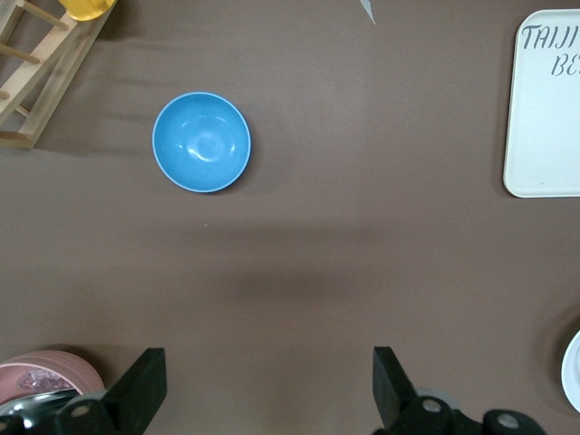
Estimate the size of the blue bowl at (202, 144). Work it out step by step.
Physical size ~ 13.6 cm
Opposite edges: (201, 91), (201, 191)
Size in the image = 191 - 91 = 100 px
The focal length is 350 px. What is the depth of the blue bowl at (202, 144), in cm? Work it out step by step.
Distance from the camera = focal length * physical size / size in the image = 350 * 13.6 / 100 = 47.6 cm
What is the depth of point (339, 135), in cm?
52.9
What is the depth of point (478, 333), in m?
0.590
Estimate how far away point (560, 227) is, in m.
0.557
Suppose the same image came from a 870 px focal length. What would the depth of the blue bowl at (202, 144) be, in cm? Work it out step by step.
Distance from the camera = focal length * physical size / size in the image = 870 * 13.6 / 100 = 118.3 cm
